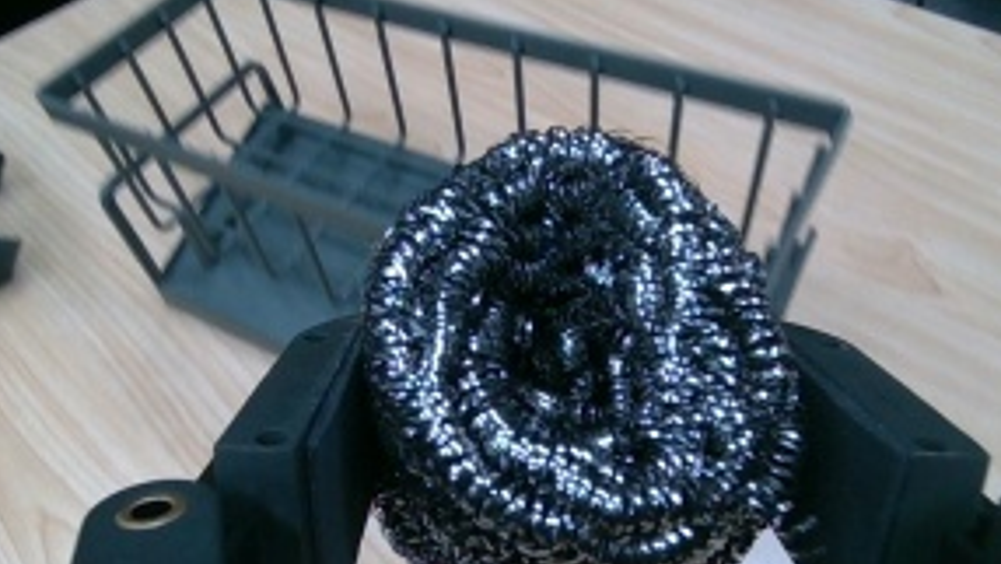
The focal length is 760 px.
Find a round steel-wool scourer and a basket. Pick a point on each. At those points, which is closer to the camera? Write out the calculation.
Round steel-wool scourer: at (579, 366), depth ≈ 8.7 cm
Basket: at (285, 148), depth ≈ 31.5 cm
Compare the depths: 8.7 < 31.5
Closer to the camera: round steel-wool scourer
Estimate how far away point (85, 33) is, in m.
0.457
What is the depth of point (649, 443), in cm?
8.0
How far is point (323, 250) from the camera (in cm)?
29.5
